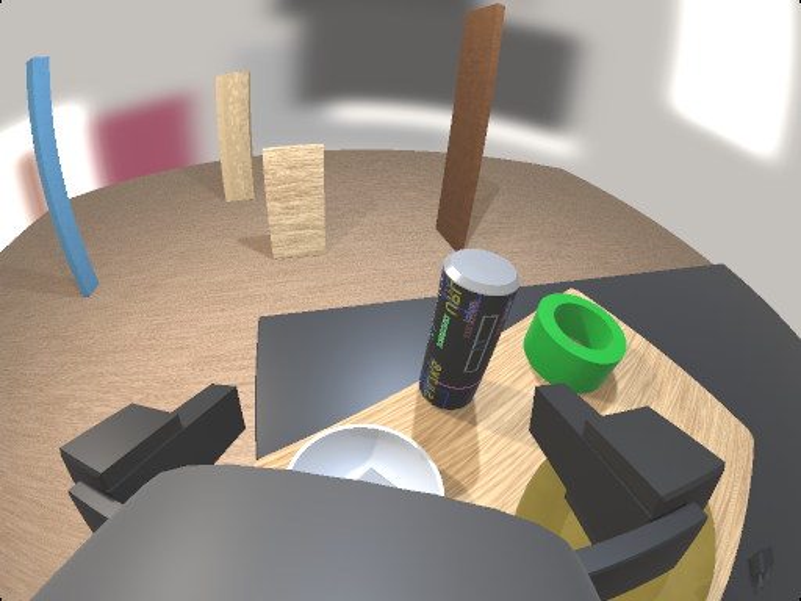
How far is the roll of tape at (567, 356) in front of your fingers, counting only the direction they point in mm? Return JSON.
Answer: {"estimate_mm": 168}
Tell me how the hand must move, in its own frame, to be at the can at (466, 324). (Unit: mm) Return JSON. Use signs: + is left and down and forward.
Answer: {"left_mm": -46, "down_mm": -8, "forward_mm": 102}
How far must the end effector travel sideways and vertically to aim directly at the spot at (438, 309) in mm? Return JSON. Count left and down as positive.
Answer: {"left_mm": -30, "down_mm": -15}
For the fingers to point straight at the spot at (506, 420), how much horizontal and vertical travel is needed in mm? Return JSON. Use signs: + is left and down.
Answer: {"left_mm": -98, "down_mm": 92}
